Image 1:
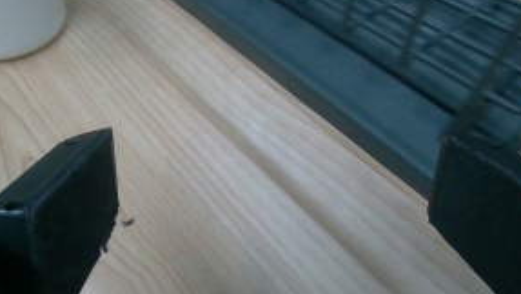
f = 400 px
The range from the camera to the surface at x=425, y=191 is 16.7 centimetres.
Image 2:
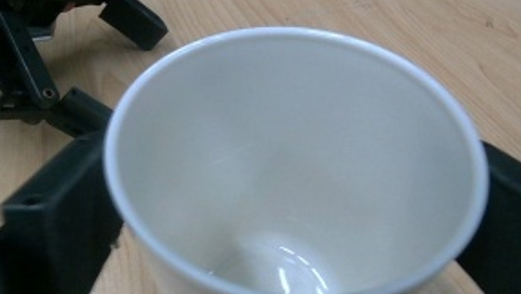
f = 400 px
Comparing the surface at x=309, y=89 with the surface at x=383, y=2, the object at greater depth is the surface at x=383, y=2.
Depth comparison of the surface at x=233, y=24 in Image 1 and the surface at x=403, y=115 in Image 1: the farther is the surface at x=233, y=24 in Image 1.
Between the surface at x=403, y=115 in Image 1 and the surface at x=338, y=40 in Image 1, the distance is 5.0 centimetres.
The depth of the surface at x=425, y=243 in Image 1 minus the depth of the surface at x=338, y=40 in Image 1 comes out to -3.5 centimetres.
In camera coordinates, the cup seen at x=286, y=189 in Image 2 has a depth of 12.9 centimetres.
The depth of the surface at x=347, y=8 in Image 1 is 18.2 centimetres.
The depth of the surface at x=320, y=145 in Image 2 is 11.0 centimetres.
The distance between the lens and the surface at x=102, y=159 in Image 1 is 8.3 centimetres.
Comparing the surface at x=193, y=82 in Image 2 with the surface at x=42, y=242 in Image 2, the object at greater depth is the surface at x=193, y=82 in Image 2.
